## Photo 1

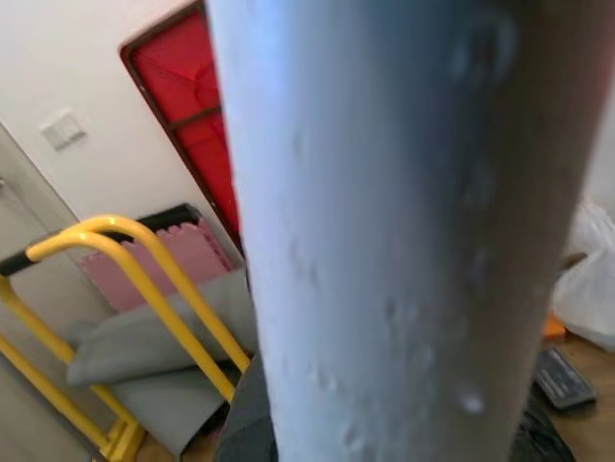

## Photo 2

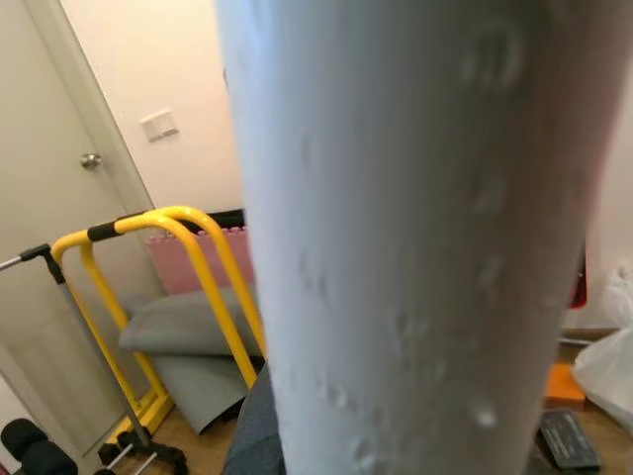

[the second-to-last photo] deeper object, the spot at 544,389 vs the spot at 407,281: The spot at 544,389
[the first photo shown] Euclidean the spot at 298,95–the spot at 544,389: 1.041 m
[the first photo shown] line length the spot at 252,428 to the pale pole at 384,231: 0.048 m
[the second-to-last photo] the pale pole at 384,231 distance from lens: 0.041 m
